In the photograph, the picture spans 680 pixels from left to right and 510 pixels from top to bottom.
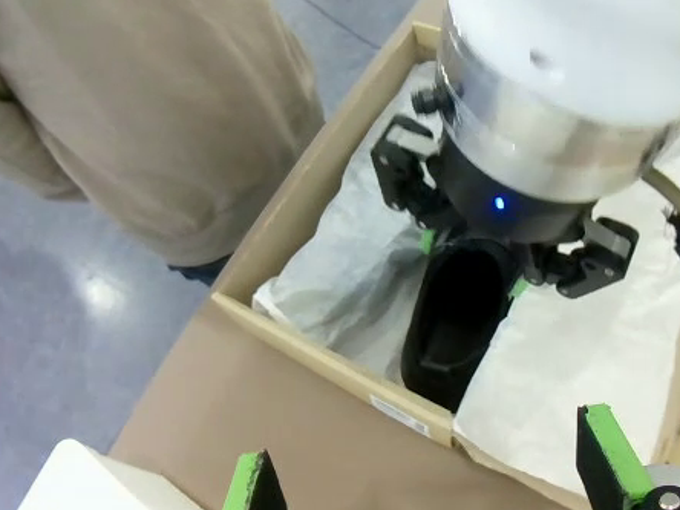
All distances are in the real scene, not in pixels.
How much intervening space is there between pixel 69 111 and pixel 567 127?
50.9 cm

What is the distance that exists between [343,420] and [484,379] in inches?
6.89

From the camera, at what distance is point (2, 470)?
5.282ft

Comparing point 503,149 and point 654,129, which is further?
point 503,149

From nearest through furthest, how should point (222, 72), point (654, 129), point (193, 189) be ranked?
point (654, 129) → point (222, 72) → point (193, 189)

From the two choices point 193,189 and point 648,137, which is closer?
point 648,137

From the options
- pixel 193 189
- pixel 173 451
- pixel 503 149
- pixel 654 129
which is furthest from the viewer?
pixel 193 189

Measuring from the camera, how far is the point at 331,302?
1.508 feet

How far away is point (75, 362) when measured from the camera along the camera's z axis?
5.623 feet

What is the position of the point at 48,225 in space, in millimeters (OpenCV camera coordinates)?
(-1151, -116, 1990)

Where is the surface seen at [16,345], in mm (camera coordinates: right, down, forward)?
(-1204, 326, 1806)

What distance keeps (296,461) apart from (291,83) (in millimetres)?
489

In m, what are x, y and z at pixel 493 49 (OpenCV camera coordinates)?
(0.041, -0.056, 0.141)

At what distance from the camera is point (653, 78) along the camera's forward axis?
123mm

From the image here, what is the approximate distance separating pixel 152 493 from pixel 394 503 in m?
0.204

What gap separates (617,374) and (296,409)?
0.285 m

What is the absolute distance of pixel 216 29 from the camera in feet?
1.861

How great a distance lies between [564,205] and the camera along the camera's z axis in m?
0.192

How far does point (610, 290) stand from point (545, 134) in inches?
11.92

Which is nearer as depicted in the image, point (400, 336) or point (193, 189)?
point (400, 336)

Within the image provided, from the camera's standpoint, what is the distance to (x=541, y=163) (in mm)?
169

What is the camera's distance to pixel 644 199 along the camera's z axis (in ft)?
1.470

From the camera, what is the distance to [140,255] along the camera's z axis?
1.817 metres
